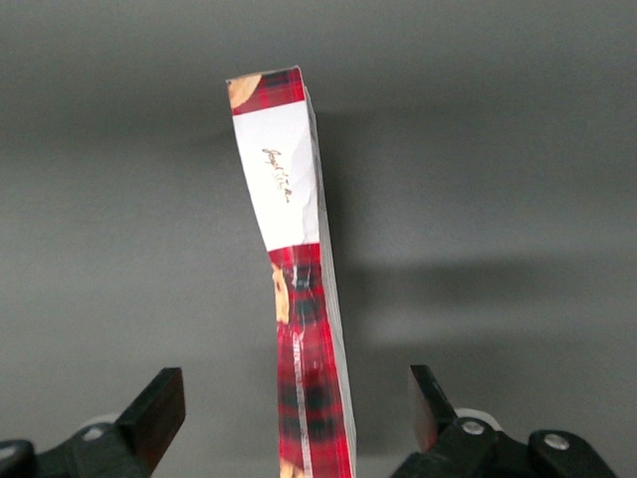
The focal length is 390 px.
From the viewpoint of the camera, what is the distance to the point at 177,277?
293mm

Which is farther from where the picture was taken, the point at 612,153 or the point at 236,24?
the point at 236,24

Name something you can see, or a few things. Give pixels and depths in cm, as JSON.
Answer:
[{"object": "red cookie box", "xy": [295, 299], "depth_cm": 19.5}]

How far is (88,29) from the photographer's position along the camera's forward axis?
299 millimetres

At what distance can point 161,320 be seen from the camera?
295 millimetres

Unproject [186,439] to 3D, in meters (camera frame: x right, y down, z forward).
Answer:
(-0.103, 0.149, 0.293)

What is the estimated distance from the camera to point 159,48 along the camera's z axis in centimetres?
29.2

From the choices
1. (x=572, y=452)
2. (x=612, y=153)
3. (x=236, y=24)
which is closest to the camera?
(x=572, y=452)

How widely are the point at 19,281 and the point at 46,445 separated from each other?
0.434 feet

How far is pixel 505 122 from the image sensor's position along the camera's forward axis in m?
0.261

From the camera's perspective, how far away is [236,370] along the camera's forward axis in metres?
0.288

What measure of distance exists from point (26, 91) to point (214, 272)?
21.2 centimetres

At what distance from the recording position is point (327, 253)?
23.8cm

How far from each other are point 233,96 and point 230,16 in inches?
5.05

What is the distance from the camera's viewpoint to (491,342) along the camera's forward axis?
0.265m

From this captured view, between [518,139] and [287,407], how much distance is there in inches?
8.87

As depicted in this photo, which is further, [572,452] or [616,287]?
[616,287]

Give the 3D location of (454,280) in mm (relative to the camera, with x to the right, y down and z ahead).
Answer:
(92, 25, 267)
